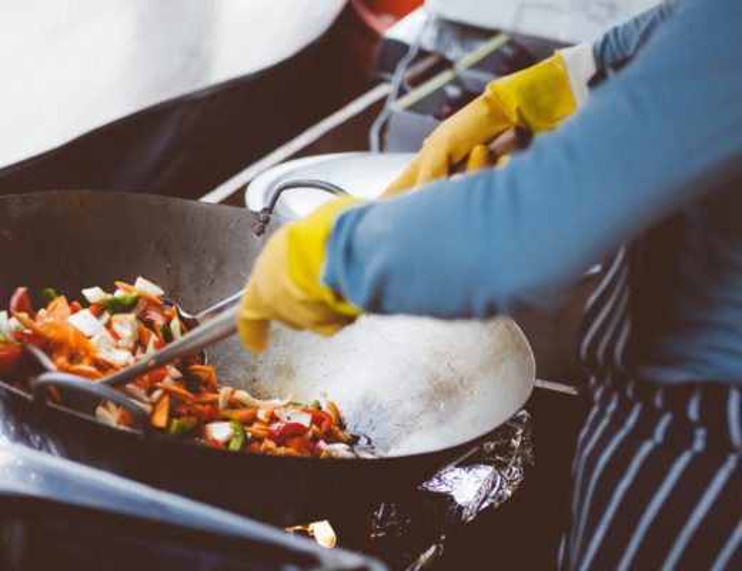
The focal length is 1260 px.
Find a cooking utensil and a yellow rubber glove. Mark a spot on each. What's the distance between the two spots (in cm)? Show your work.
Cooking utensil: at (204, 313), depth ≈ 134.4 cm
Yellow rubber glove: at (504, 113), depth ≈ 135.2 cm
Offset in the image plane ≈ 38.4 cm
Depth offset = 135.2 - 134.4 = 0.8 cm
Straight-line distance = √(offset in the image plane² + depth offset²) = √(38.4² + 0.8²) = 38.4 cm
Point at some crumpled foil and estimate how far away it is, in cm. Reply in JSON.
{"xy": [453, 497], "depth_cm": 139.7}
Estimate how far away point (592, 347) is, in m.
1.15
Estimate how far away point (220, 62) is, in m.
2.06
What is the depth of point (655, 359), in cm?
110.9
